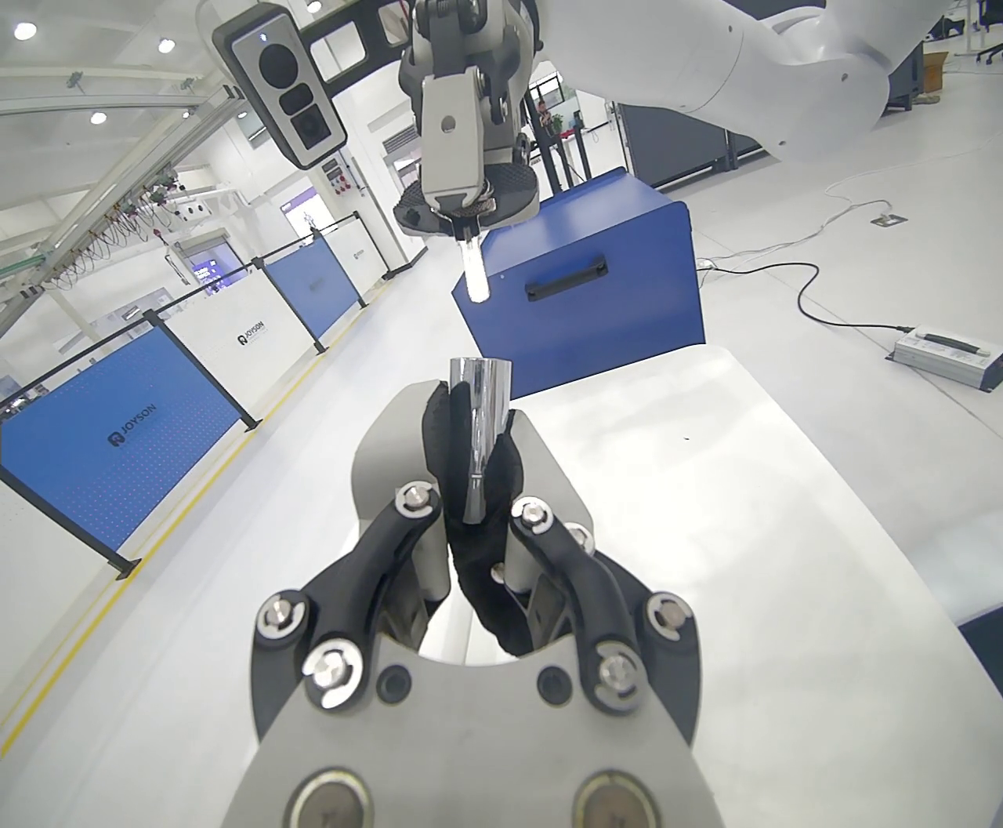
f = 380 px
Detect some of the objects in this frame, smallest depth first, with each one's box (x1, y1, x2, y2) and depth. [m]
1. blue box: [453, 169, 704, 398], 0.633 m
2. blue barrier panel: [0, 329, 238, 550], 2.558 m
3. dark gray cabinet: [618, 0, 923, 187], 3.337 m
4. white barrier panel: [168, 270, 313, 414], 3.706 m
5. blue barrier panel: [266, 240, 359, 340], 4.624 m
6. white barrier panel: [324, 220, 387, 295], 5.561 m

